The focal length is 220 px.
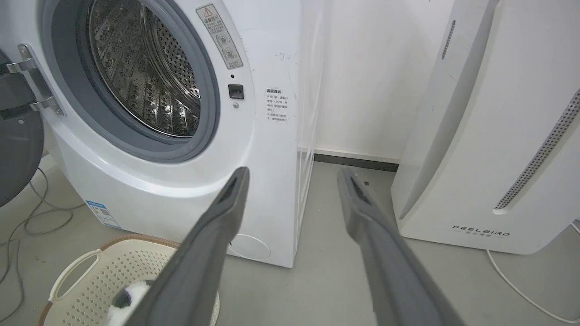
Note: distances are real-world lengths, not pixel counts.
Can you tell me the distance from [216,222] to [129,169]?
552 mm

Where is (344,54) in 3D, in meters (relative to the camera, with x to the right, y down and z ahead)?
(0.184, -0.355, 0.739)

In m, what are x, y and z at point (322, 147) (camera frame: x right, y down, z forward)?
(0.142, -0.056, 0.959)

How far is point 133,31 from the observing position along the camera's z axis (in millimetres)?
625

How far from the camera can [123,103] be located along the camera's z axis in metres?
0.525

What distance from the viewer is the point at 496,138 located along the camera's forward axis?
42.0 centimetres

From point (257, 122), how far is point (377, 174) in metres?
0.719

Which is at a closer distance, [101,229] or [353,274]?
[353,274]

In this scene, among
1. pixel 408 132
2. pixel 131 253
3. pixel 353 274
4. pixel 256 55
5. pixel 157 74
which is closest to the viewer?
pixel 256 55

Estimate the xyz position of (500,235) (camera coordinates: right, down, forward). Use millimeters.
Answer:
(557, 197, 567)

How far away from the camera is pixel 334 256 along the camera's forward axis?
63.3 cm

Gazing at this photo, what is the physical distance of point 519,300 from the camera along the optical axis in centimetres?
52.2

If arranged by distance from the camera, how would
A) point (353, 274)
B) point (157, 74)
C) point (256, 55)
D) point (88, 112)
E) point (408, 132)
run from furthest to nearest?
point (408, 132)
point (157, 74)
point (353, 274)
point (88, 112)
point (256, 55)

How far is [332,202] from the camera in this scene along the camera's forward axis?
79.6 centimetres

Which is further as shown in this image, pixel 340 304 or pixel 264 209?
pixel 340 304

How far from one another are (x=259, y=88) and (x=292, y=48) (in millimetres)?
69

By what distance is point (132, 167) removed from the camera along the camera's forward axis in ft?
1.658

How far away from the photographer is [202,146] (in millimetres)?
415

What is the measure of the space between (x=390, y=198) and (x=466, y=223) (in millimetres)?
256

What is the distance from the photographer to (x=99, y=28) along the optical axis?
527 mm

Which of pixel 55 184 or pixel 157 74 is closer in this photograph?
pixel 157 74

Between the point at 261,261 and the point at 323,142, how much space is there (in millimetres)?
541

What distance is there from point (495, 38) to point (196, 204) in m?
0.632
